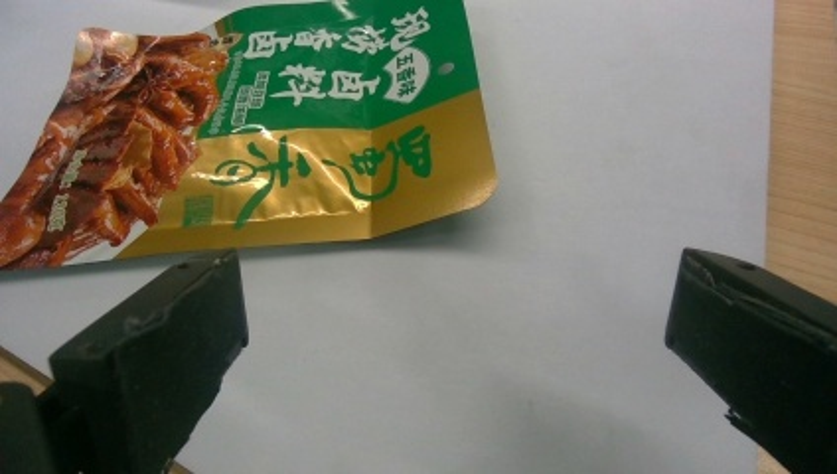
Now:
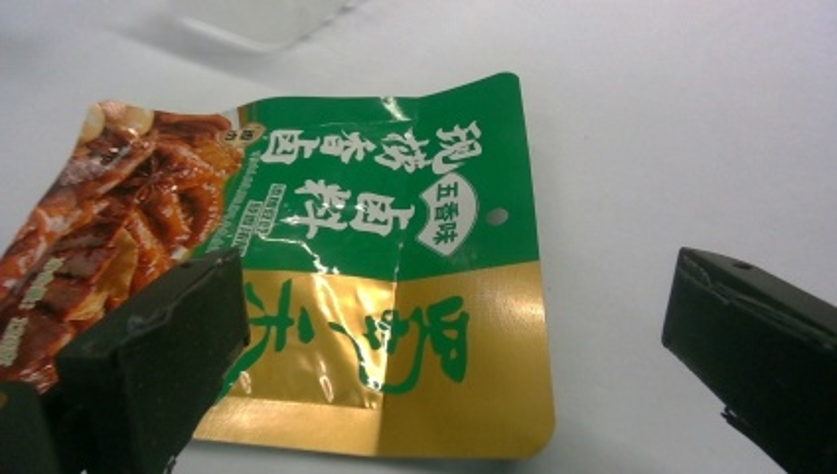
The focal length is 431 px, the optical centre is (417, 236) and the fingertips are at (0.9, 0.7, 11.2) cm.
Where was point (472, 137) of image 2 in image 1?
[421, 18]
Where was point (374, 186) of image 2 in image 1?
[344, 66]
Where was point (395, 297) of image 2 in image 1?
[371, 139]
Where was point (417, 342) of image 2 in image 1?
[392, 162]
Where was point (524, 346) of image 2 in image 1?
[472, 140]
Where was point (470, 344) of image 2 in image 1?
[433, 152]
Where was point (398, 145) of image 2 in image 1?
[360, 35]
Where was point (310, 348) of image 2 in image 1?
[309, 180]
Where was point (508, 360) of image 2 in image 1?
[461, 153]
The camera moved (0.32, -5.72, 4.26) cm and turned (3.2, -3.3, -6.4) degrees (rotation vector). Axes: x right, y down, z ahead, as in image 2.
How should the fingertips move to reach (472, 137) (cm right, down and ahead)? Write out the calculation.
Match in image 1: (421, 18)
Lens distortion: small
Corrected for the turn = (421, 18) rotated by (-3.2, 3.3, 6.4) degrees = (468, 50)
Shift in y = 50 - 137 = -87 px
Pixels from centre = 50 - 236 = -186 px
Depth = (focal length × move down - pixels from centre × move ahead) / shift = (431 × (-5.72) - (-186) × 4.26) / (-87) = (-2465.32 - (-792.36)) / (-87) = -1672.96 / (-87) = 19.2 cm
Right of the camera = (x - centre x) × depth / focal length = (472 - 417) × 19.2 / 431 = 2.5 cm
Down from the camera = (y - centre y) × depth / focal length = (137 - 236) × 19.2 / 431 = -4.4 cm
Offset = (right, down, depth) - fingertips = (2.5, -4.4, 19.2) - (0.9, 0.7, 11.2) = (1.6, -5.1, 8.0) cm
Is that point where the fingertips would close? no
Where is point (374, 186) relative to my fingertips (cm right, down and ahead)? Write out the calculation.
Match in image 1: (344, 66)
Lens distortion: small
Corrected for the turn = (344, 66) rotated by (-3.2, 3.3, 6.4) degrees = (388, 89)
Shift in y = 89 - 186 = -97 px
Pixels from centre = 89 - 236 = -147 px
Depth = (focal length × move down - pixels from centre × move ahead) / shift = (431 × (-5.72) - (-147) × 4.26) / (-97) = (-2465.32 - (-626.22)) / (-97) = -1839.1 / (-97) = 19.0 cm
Right of the camera = (x - centre x) × depth / focal length = (374 - 417) × 19.0 / 431 = -1.9 cm
Down from the camera = (y - centre y) × depth / focal length = (186 - 236) × 19.0 / 431 = -2.2 cm
Offset = (right, down, depth) - fingertips = (-1.9, -2.2, 19.0) - (0.9, 0.7, 11.2) = (-2.8, -2.9, 7.8) cm
Is that point where the fingertips would close? no
